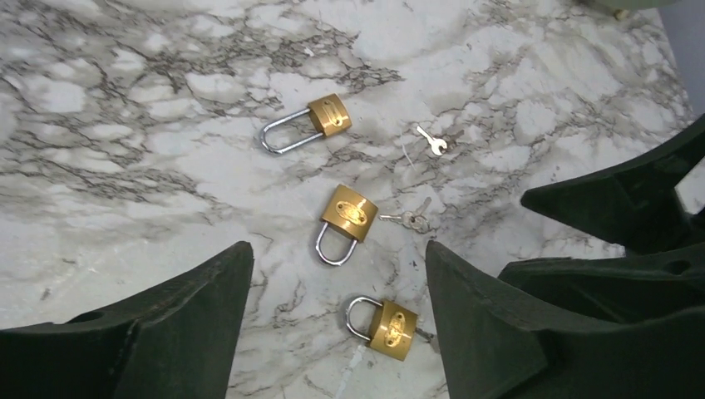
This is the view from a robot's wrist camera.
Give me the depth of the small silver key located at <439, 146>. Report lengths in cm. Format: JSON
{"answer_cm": 33.4}
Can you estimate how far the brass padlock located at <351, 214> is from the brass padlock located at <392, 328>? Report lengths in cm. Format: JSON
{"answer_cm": 8.9}
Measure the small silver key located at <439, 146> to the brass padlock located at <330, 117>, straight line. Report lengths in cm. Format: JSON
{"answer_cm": 11.3}
